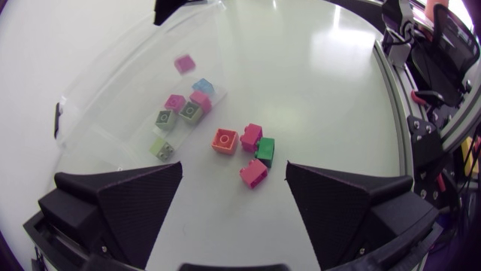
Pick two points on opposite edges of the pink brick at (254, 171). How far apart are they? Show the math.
Real size: about 3.1 cm
Opposite edges: (244, 181), (263, 164)
Size in the image = sqrt((263 - 244)^2 + (181 - 164)^2) = 25 px
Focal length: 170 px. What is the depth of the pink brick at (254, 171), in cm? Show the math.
Depth = focal length * real size / size in the image = 170 * 3.1 / 25 = 21.1 cm
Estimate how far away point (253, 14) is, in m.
0.562
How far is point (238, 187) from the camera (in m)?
0.230
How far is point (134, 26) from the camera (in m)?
0.253
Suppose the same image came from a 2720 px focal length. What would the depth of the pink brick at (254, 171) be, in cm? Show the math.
Depth = focal length * real size / size in the image = 2720 * 3.1 / 25 = 337.3 cm
